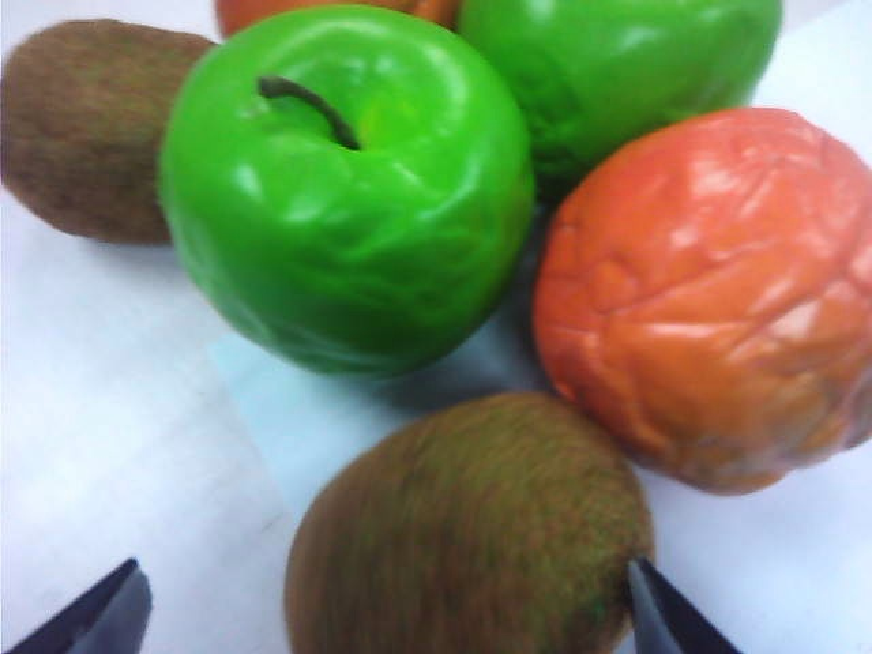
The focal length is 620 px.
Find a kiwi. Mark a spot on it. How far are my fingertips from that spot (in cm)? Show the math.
Where the fingertips would meet: pixel (385, 566), depth ≈ 9.6 cm
Kiwi: pixel (485, 532), depth ≈ 10.0 cm
Ahead = object depth − fingertip depth = 10.0 − 9.6 = 0.4 cm
Right of the fingertips ≈ 1.6 cm
Down from the fingertips ≈ -0.4 cm
Distance = √(ahead² + right² + down²) = √(0.4² + 1.6² + (-0.4)²) = 1.7 cm
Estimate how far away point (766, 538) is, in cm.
14.6
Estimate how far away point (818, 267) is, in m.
0.098
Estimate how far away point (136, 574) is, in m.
0.087
